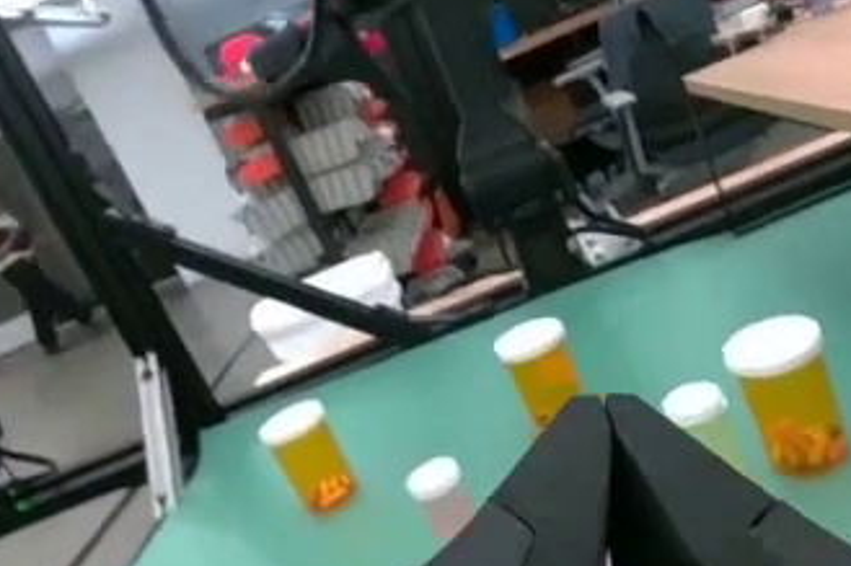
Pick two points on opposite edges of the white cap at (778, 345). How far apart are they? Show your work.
Real size ≈ 4.5 cm
Edge pixels: (725, 363), (821, 331)
Apparent size = √((821 - 725)² + (363 - 331)²) = 101 px
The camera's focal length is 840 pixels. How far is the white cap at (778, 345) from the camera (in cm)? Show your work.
Distance from the camera = focal length × real size / apparent size = 840 × 4.5 / 101 = 37.4 cm
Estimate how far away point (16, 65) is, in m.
0.700
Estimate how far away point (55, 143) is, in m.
0.709
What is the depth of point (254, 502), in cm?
61.4
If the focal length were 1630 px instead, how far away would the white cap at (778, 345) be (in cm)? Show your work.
Distance from the camera = focal length × real size / apparent size = 1630 × 4.5 / 101 = 72.6 cm
